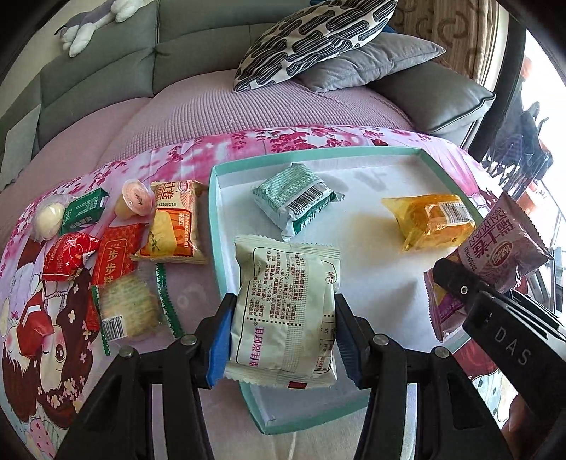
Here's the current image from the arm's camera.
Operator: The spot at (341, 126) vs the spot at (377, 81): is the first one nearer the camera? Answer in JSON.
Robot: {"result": true}
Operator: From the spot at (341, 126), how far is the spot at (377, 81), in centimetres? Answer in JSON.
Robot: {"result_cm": 31.8}
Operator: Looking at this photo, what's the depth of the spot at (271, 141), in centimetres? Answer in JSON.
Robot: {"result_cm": 27.9}
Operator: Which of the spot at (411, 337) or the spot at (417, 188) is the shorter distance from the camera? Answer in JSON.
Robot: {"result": "spot at (411, 337)"}
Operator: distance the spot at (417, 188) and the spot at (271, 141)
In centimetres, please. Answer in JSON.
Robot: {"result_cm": 20.9}
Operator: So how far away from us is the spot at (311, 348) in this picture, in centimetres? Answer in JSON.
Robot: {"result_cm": 9.3}
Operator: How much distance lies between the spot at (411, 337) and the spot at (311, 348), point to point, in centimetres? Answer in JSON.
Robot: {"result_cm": 10.6}
